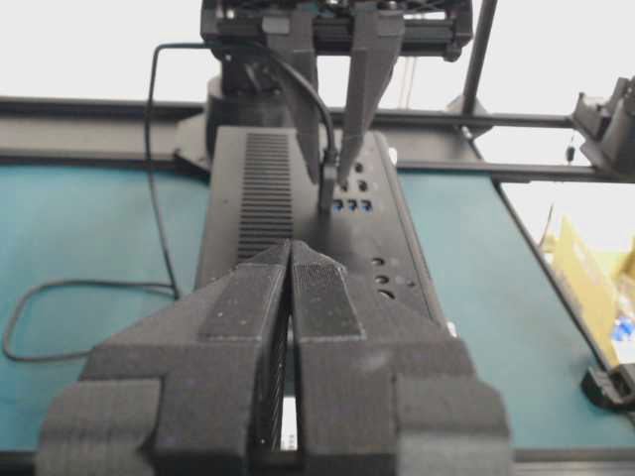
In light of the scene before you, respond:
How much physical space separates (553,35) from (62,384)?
165.7cm

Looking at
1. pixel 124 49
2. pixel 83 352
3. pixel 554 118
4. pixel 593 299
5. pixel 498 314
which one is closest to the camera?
pixel 83 352

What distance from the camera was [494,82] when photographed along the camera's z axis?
1819mm

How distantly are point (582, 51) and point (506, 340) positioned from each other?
1.464 meters

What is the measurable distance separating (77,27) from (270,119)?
959 millimetres

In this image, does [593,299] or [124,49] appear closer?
[124,49]

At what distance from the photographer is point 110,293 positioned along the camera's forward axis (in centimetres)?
60.0

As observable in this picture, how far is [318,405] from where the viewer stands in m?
0.070

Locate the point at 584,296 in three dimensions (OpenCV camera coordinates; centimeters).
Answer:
(78.9, 17.6, 178.2)

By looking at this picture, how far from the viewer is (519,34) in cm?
172.7

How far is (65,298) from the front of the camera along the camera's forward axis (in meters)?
0.588

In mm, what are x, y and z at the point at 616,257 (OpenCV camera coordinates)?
(938, 71, 1901)

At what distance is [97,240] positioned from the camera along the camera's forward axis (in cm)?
67.2

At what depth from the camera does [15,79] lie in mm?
1589

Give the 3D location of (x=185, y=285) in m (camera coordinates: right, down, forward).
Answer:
(-0.117, 0.050, 0.611)

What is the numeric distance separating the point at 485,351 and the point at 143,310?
31.4cm

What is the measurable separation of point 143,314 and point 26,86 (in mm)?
1249

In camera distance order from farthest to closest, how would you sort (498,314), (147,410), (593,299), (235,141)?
(593,299) > (498,314) > (235,141) > (147,410)

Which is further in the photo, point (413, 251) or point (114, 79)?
point (114, 79)

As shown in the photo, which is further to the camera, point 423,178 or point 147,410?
point 423,178

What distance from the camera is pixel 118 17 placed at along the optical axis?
1.514 meters

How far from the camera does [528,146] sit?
4.275 ft

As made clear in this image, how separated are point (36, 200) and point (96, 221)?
90mm
